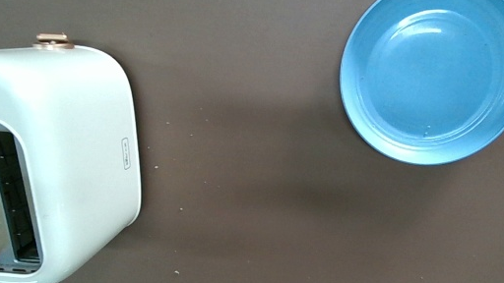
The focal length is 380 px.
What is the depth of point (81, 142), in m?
0.361
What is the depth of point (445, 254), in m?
0.498
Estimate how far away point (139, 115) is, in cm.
47.3
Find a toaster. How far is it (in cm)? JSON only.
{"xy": [59, 164], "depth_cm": 33.5}
